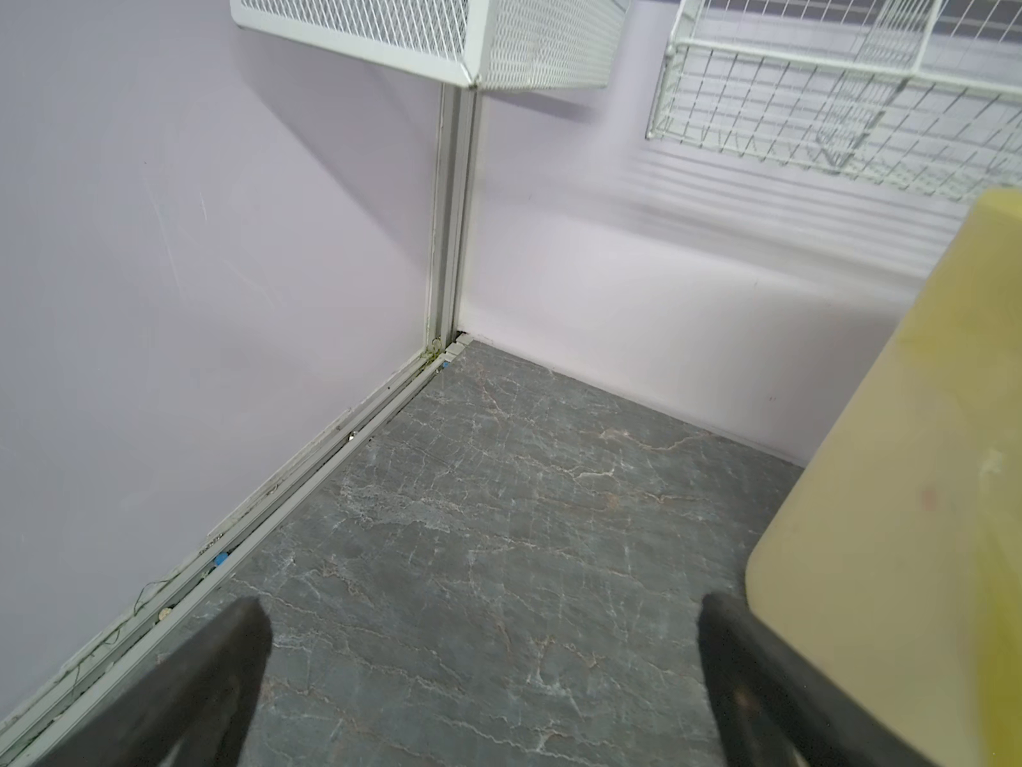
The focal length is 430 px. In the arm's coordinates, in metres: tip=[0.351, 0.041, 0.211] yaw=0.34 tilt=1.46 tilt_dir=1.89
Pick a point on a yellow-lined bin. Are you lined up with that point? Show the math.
Yellow-lined bin: pixel (948, 466)
Spot straight below the gripper: below the picture
Gap right in the picture ≈ 0.204 m
Gap up in the picture ≈ 0.078 m
Picture right, in the arm's axes = (cos(yaw), sin(yaw)) = (cos(0.34), sin(0.34)) = (0.943, 0.333)
Picture up, in the arm's axes = (-sin(yaw), cos(yaw)) = (-0.333, 0.943)
Move = gap right * picture right + gap up * picture up = 0.204 * (0.943, 0.333) + 0.078 * (-0.333, 0.943) = (0.166, 0.141) m
Goal = tip + move = (0.351, 0.041) + (0.166, 0.141) = (0.517, 0.182) m
Distance to move = sqrt(0.166^2 + 0.141^2) = 0.218 m
Lined up (within 0.02 m)? 0.218 >= 0.02, so no
